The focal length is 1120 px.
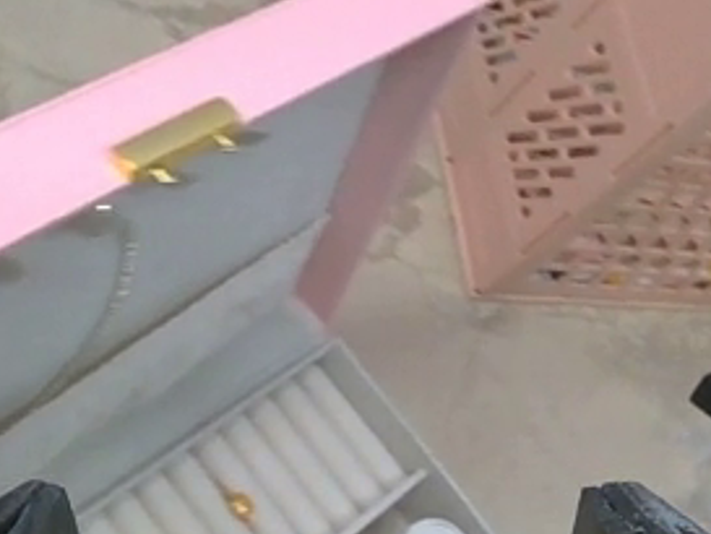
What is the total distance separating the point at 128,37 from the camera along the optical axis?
572 mm

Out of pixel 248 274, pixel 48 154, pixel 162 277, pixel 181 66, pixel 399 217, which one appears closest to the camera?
pixel 48 154

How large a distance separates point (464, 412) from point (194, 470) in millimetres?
185

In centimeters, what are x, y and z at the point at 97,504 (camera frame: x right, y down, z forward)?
(-8.7, 8.1, 38.1)

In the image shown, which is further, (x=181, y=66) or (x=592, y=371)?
(x=592, y=371)

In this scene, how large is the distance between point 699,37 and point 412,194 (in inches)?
7.75

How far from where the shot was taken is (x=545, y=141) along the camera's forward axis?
0.542 meters

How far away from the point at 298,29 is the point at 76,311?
0.101 meters

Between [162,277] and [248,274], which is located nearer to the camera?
[162,277]

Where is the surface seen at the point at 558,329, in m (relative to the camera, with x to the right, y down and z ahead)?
(0.111, 0.034, 0.605)

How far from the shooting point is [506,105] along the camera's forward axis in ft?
1.879

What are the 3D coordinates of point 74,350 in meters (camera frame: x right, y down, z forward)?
(-0.083, 0.025, 0.334)

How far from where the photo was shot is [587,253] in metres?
0.566

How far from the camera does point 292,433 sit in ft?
1.422

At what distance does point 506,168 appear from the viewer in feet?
1.867

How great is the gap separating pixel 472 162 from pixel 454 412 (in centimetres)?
13.7

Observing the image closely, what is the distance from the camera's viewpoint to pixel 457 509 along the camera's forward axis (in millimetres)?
432

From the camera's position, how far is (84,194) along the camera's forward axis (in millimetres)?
234

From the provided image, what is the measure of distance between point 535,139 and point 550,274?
0.252 ft

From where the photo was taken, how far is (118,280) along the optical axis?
12.69 inches

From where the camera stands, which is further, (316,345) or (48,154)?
(316,345)

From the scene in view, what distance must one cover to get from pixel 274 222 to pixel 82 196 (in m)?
0.146

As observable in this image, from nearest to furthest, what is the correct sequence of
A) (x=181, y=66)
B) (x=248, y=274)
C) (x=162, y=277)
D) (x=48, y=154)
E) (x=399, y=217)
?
(x=48, y=154) < (x=181, y=66) < (x=162, y=277) < (x=248, y=274) < (x=399, y=217)
